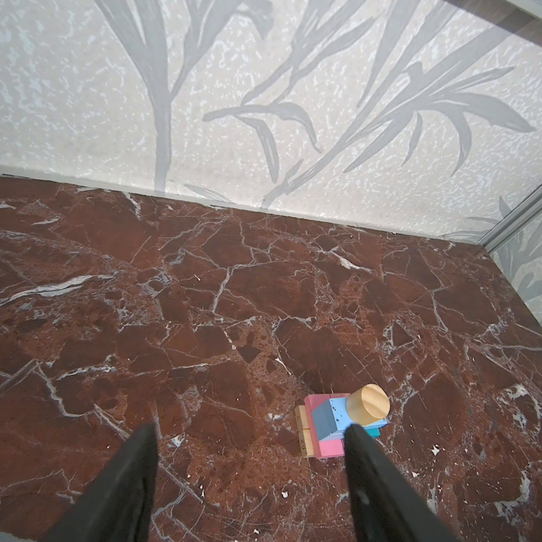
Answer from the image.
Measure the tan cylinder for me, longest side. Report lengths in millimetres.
41
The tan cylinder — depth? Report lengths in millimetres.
290
